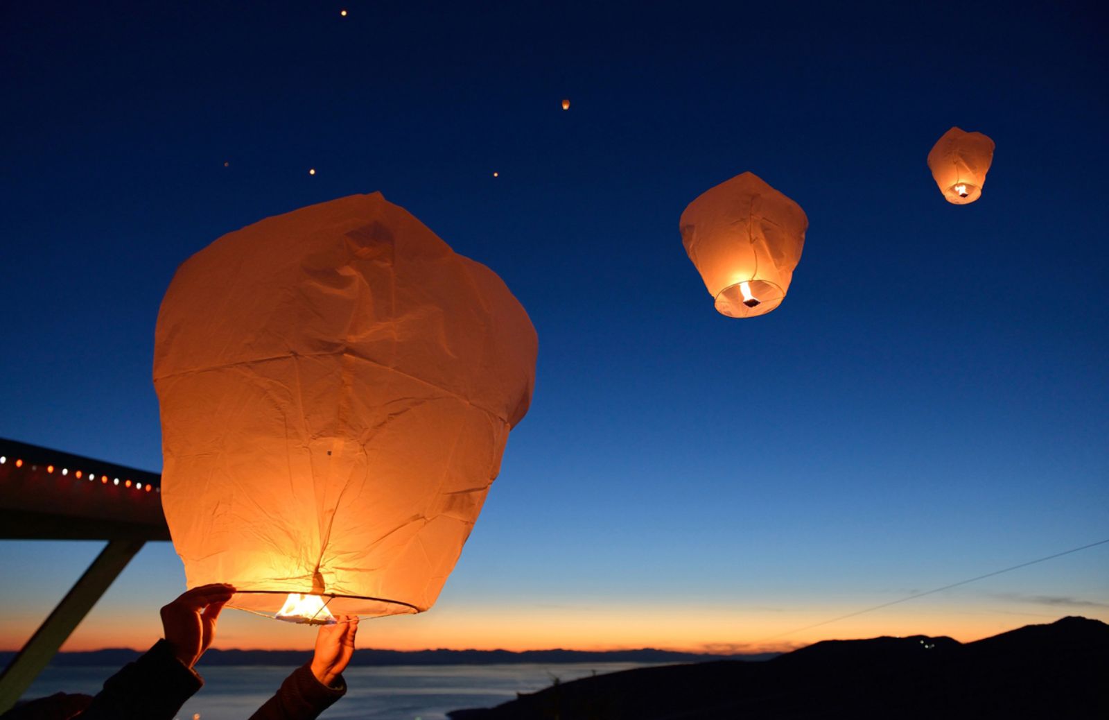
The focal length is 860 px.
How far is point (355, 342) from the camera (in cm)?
197.1
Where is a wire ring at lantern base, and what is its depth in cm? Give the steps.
Location: (330, 598)
Edges: (232, 601), (421, 612)
Size in pixels = sqrt((421 - 232)^2 + (612 - 601)^2) = 189 px
Physical size: about 44.5 cm
Distance = focal length * physical size / size in pixels = 860 * 44.5 / 189 = 202.5 cm
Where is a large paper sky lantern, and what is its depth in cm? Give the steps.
Location: (334, 409)
Edges: (284, 612), (384, 200)
Size in pixels = sqrt((384 - 284)^2 + (612 - 200)^2) = 424 px
Physical size: about 99.2 cm
Distance = focal length * physical size / size in pixels = 860 * 99.2 / 424 = 201.2 cm
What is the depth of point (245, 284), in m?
2.025
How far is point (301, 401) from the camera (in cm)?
196.7
